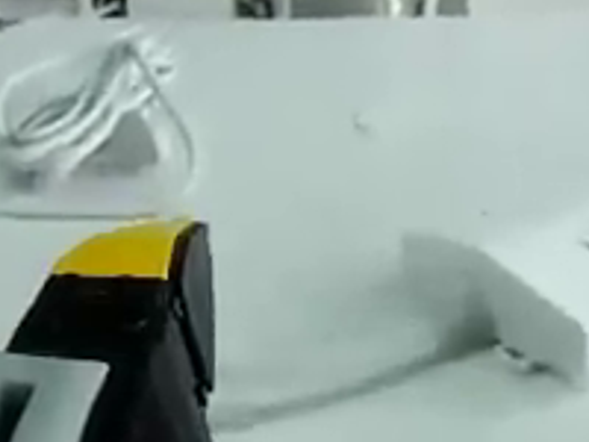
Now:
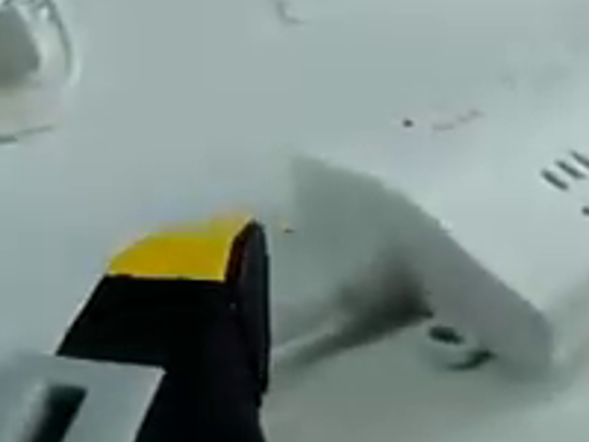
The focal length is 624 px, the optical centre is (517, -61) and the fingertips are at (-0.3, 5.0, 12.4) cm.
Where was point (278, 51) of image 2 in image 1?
[365, 157]
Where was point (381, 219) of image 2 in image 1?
[465, 269]
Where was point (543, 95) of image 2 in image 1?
[588, 195]
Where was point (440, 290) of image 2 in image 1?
[509, 318]
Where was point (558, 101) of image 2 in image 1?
out of view
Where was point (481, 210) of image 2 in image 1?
[539, 262]
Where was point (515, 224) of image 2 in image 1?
[565, 272]
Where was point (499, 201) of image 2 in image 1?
[552, 256]
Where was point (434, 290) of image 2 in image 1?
[504, 318]
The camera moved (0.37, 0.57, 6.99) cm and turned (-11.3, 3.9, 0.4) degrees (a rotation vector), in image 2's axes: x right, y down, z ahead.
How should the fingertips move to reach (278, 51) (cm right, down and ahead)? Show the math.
Match in image 1: (365, 157)
Lens distortion: large, but it mostly cancels out here
Corrected for the turn = (365, 157) rotated by (11.3, -3.9, -0.4) degrees = (329, 30)
Shift in x = 329 - 278 = 51 px
Pixels from centre = 329 - 517 = -188 px
Depth = (focal length * move right - pixels from centre * move ahead) / shift = (624 * 0.37 - (-188) * 6.99) / 51 = (230.88 - (-1314.12)) / 51 = 1545 / 51 = 30.3 cm
Right of the camera ≈ -12.4 cm
Down from the camera ≈ 5.8 cm
Offset = (right, down, depth) - fingertips = (-12.4, 5.8, 30.3) - (-0.3, 5.0, 12.4) = (-12.1, 0.8, 17.9) cm
If I closed now, would that point be between the fingertips? no
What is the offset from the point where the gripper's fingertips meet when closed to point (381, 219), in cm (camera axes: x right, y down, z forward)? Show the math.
Match in image 1: (465, 269)
Lens distortion: too large to triangulate
Estimated depth ≈ 14.2 cm
Right of the camera ≈ -3.4 cm
Down from the camera ≈ 7.0 cm
Offset = (right, down, depth) - fingertips = (-3.4, 7.0, 14.2) - (-0.3, 5.0, 12.4) = (-3.1, 2.0, 1.8) cm
If I closed now, would that point be between the fingertips? no
